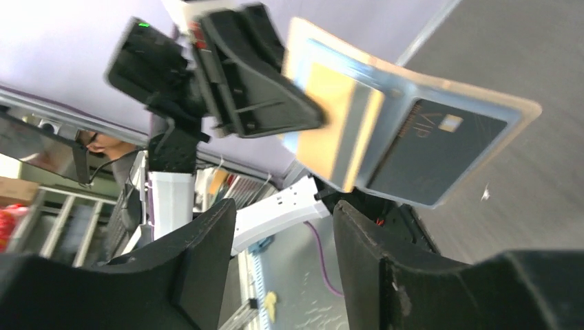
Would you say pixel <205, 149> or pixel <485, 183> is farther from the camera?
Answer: Pixel <205, 149>.
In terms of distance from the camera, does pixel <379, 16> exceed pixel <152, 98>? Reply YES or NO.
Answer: YES.
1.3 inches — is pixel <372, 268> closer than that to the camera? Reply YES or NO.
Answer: NO.
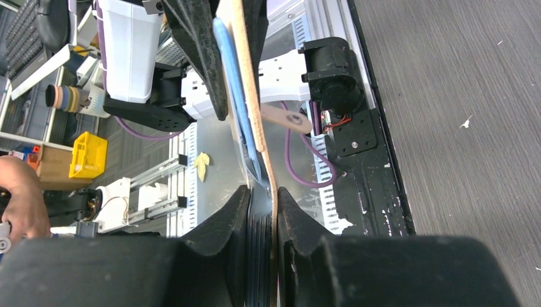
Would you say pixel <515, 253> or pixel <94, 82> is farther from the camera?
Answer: Pixel <94, 82>.
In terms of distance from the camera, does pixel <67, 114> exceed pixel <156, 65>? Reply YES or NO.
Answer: YES.
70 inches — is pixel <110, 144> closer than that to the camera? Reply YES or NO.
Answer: NO.
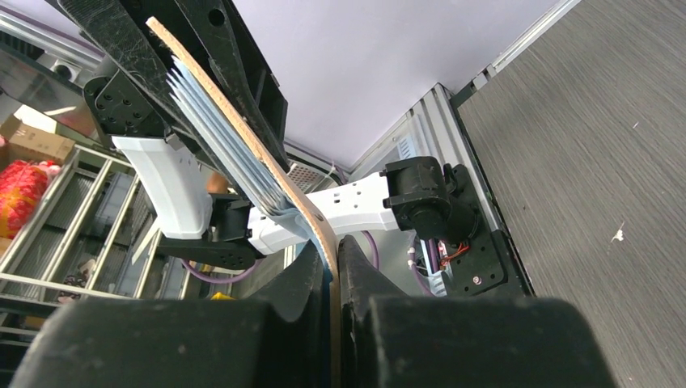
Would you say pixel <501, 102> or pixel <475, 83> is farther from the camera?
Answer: Pixel <475, 83>.
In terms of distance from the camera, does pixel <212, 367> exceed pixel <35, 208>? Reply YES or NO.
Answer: NO.
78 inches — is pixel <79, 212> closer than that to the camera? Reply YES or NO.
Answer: NO.
